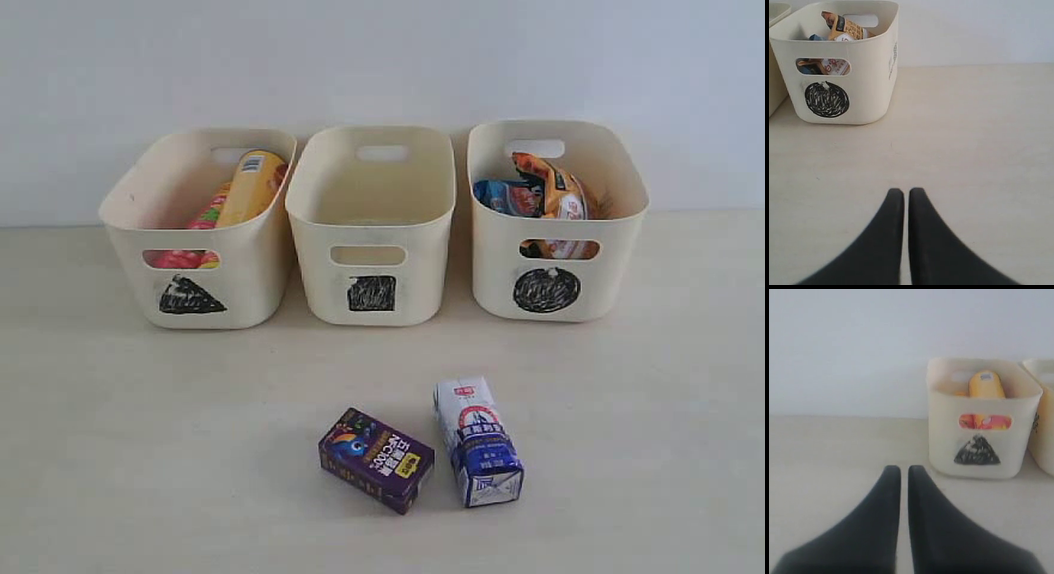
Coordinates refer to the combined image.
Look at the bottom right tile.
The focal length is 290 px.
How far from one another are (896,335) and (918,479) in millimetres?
566

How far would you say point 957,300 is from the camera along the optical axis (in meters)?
0.583

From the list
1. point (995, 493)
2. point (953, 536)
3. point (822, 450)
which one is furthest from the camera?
point (822, 450)

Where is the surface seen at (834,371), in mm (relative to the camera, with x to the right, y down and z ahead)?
(-177, -136, 660)

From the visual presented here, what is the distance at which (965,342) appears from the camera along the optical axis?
2.045 feet

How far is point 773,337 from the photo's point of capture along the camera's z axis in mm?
627

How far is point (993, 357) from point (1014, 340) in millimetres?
54

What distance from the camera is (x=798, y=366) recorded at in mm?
655

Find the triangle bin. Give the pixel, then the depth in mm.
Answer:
[980,417], 462 mm

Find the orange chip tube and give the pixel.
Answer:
(985,384)

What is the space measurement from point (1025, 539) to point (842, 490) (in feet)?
0.891

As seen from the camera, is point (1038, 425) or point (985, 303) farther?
point (985, 303)

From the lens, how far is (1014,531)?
1.309ft

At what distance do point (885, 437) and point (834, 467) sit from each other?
13.9cm

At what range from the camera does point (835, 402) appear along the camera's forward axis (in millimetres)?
697

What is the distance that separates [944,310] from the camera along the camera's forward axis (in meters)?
0.594

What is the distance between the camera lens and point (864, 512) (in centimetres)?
7.9

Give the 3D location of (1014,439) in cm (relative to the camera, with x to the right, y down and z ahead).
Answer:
(15.9, 1.1, 45.6)

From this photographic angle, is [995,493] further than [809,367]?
No
